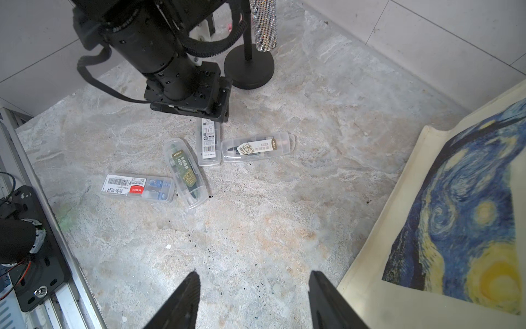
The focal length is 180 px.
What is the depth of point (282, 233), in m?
0.31
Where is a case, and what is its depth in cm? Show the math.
Location: (181, 163)
Endpoints: (171, 139), (198, 205)
Span in the image = √((198 - 171)² + (205 - 139)²) = 71 px
Actual span ≈ 14.4 cm
Depth = focal length · actual span / span in the image = 180 · 14.4 / 71 = 36.5 cm
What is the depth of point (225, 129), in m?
0.39
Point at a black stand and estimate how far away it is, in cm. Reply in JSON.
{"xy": [249, 64], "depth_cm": 41.5}
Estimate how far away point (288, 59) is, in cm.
44.6
